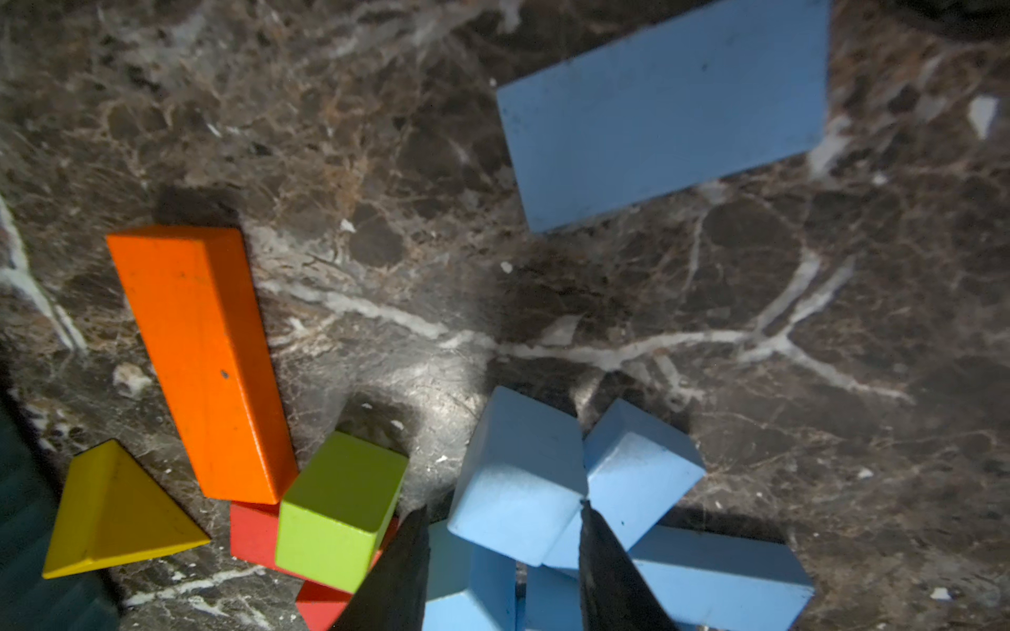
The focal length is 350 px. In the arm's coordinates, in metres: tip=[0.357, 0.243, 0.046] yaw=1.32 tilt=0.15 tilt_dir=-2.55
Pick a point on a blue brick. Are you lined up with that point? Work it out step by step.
Blue brick: pixel (643, 458)
Where the gripper would land: (503, 521)
Gap right in the image ≈ 0.040 m
Gap up in the image ≈ 0.010 m
Image right, in the arm's axes = (cos(yaw), sin(yaw)) = (cos(1.32), sin(1.32)) = (0.248, 0.969)
Image up, in the arm's axes = (-sin(yaw), cos(yaw)) = (-0.969, 0.248)
Move = gap right × image right + gap up × image up = 0.040 × (0.248, 0.969) + 0.010 × (-0.969, 0.248) = (0.000, 0.041) m
Goal = tip + move = (0.357, 0.243) + (0.000, 0.041) = (0.357, 0.284) m
Length of the move = √(0.000² + 0.041²) = 0.041 m
Lined up (within 0.02 m)? 0.041 ≥ 0.02, so no
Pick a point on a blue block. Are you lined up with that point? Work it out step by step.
Blue block: pixel (699, 99)
Where the gripper would land: (503, 521)
Gap right in the image ≈ 0.038 m
Gap up in the image ≈ 0.095 m
Image right, in the arm's axes = (cos(yaw), sin(yaw)) = (cos(1.32), sin(1.32)) = (0.248, 0.969)
Image up, in the arm's axes = (-sin(yaw), cos(yaw)) = (-0.969, 0.248)
Move = gap right × image right + gap up × image up = 0.038 × (0.248, 0.969) + 0.095 × (-0.969, 0.248) = (-0.083, 0.060) m
Goal = tip + move = (0.357, 0.243) + (-0.083, 0.060) = (0.274, 0.303) m
Length of the move = √((-0.083)² + 0.060²) = 0.102 m
Lined up (within 0.02 m)? 0.102 ≥ 0.02, so no
